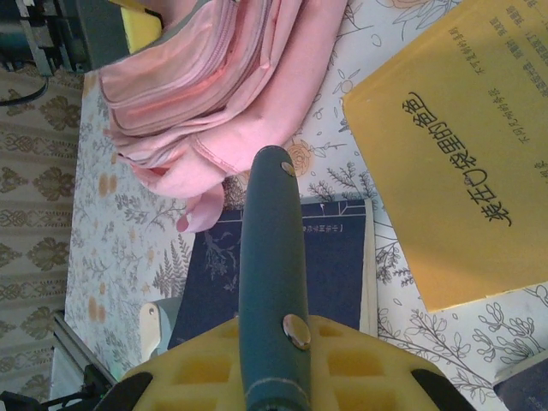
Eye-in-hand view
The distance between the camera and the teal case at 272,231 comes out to 8 centimetres.
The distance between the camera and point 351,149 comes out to 23 centimetres.
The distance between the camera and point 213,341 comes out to 8 centimetres.
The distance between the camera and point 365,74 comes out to 22 centimetres.
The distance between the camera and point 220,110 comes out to 26 centimetres.
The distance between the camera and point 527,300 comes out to 16 centimetres.
